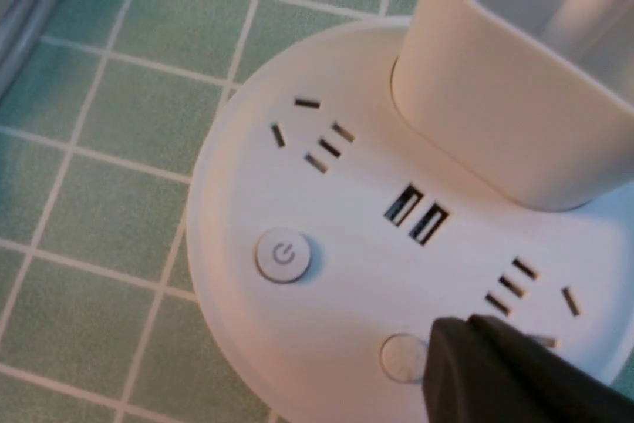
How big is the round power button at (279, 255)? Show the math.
True size ≈ 1.5 cm
Edge pixels: (255, 255), (310, 255)
Size in the image = 310 - 255 = 55 px
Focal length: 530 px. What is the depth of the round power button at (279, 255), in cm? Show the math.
Depth = focal length × true size / size in the image = 530 × 1.5 / 55 = 14.5 cm
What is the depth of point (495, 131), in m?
0.130
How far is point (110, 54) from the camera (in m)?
0.197
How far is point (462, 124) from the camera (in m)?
0.138
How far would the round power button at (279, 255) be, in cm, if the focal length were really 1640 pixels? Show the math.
Depth = focal length × true size / size in the image = 1640 × 1.5 / 55 = 44.7 cm
